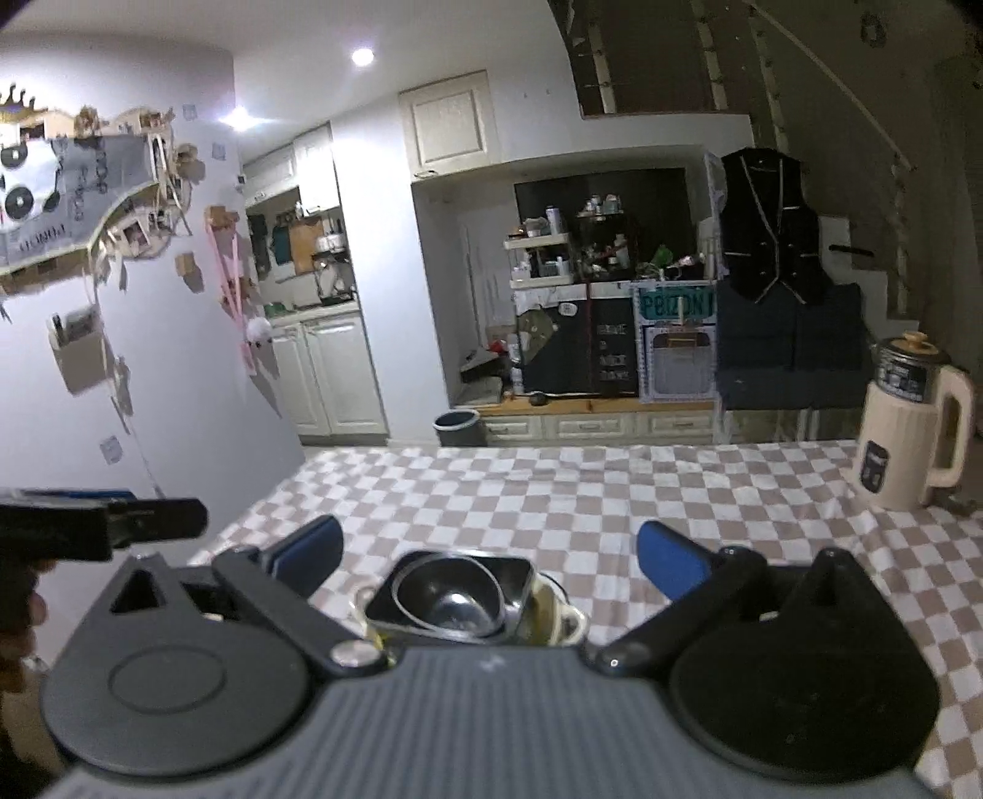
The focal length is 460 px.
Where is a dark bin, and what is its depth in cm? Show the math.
Pixel: (459, 428)
Edges: (434, 428), (484, 428)
Size in pixels = 484 - 434 = 50 px
Real size ≈ 26.4 cm
Depth = focal length × real size / size in pixels = 460 × 26.4 / 50 = 242.9 cm
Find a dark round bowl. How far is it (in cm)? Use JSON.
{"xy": [448, 595], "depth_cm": 40.8}
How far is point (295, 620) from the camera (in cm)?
6.2
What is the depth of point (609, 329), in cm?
218.8
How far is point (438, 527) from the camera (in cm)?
67.0
